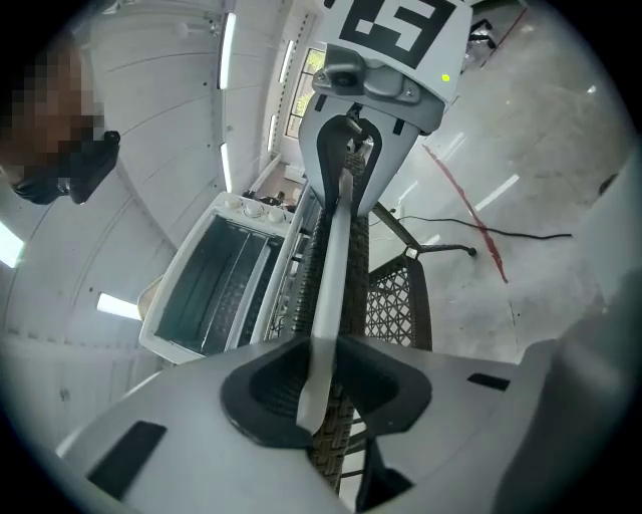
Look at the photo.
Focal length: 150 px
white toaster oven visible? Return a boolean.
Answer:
true
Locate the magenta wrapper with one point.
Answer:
not found
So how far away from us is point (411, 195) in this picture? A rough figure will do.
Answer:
about 98 centimetres
